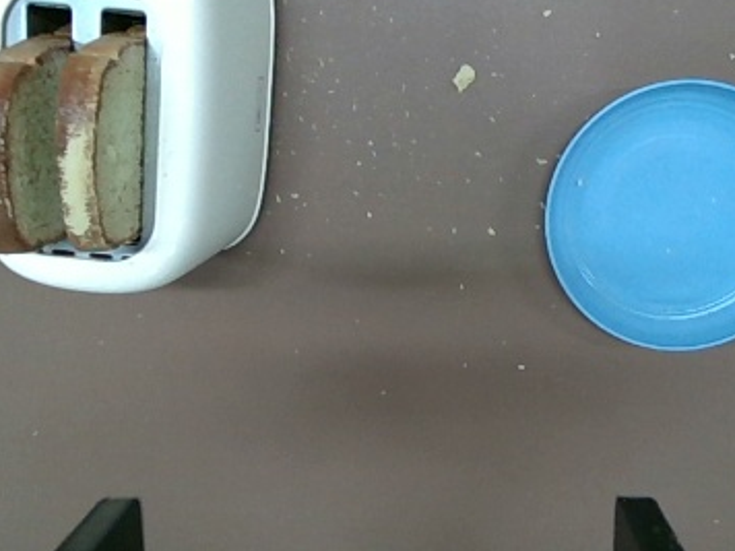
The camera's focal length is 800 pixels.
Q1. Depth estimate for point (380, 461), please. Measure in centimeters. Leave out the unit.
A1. 65.7

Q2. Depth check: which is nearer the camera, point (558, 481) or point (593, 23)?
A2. point (593, 23)

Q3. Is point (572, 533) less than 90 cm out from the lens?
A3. yes

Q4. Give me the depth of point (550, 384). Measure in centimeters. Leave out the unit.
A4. 62.4

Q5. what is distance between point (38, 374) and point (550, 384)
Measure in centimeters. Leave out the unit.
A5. 41.0

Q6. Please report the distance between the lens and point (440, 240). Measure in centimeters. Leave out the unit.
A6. 60.5

